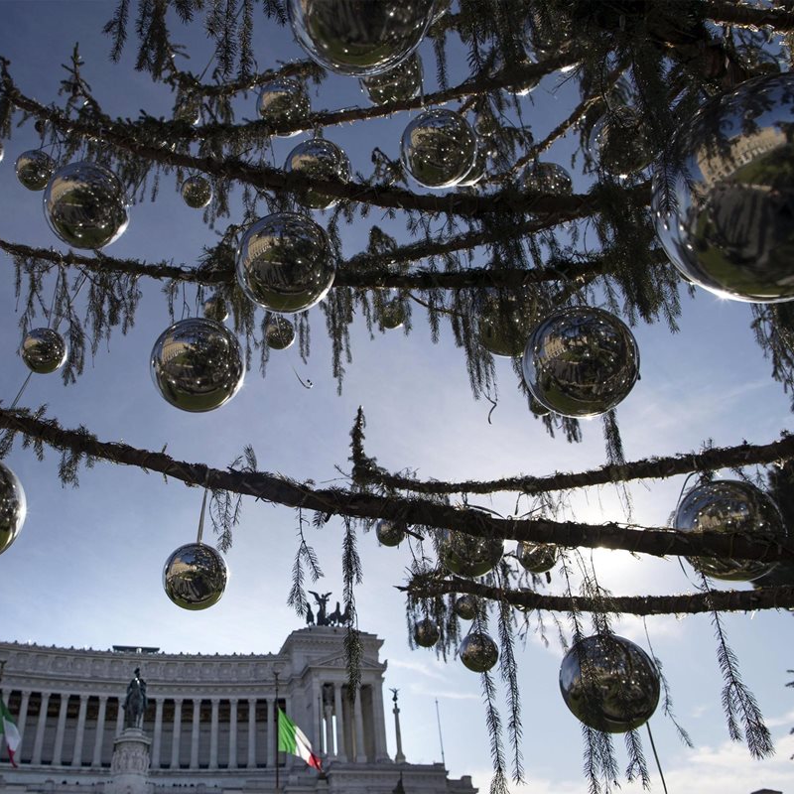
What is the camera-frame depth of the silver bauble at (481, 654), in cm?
490.6
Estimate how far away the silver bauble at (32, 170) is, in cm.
431.2
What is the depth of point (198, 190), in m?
4.430
